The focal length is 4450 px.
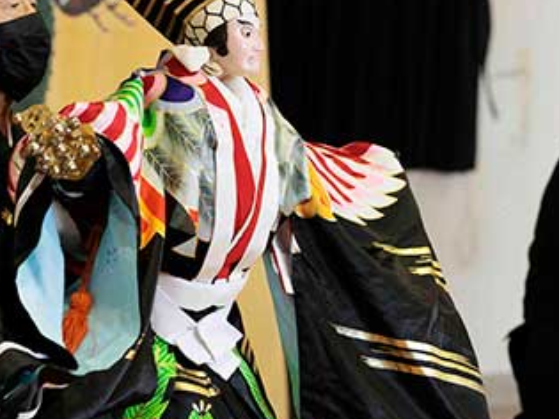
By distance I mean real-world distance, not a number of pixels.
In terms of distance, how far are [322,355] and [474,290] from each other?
417 inches

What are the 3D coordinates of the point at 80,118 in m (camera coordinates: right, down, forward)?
(-0.29, -0.13, 6.50)

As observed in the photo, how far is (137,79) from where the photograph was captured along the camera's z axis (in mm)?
6788

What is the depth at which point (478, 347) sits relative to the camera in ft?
57.7

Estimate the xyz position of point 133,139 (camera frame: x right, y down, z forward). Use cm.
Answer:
(-21, -10, 657)

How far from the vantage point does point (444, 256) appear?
56.4 ft

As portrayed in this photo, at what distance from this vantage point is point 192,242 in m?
6.71

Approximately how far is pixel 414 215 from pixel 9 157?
1.03 metres

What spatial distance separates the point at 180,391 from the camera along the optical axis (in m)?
6.71

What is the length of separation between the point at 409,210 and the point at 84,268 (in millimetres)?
971

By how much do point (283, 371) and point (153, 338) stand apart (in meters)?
6.13

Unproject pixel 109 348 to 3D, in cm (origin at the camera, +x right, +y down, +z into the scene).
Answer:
(-24, 20, 639)

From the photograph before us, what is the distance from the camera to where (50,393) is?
638cm

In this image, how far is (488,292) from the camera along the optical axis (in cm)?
1774

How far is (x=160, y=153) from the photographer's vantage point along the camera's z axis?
6669mm

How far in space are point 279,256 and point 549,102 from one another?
10863mm

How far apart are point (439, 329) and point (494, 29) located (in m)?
10.4

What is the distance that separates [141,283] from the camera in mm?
6420
